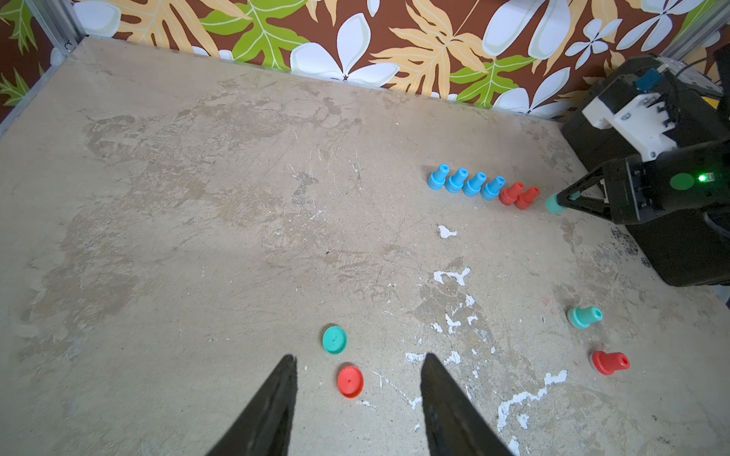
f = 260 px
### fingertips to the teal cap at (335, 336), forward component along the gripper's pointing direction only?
13.3 cm

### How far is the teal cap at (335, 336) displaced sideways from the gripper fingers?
Left by 2.8 cm

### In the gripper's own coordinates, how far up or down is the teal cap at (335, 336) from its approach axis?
Down by 13.8 cm

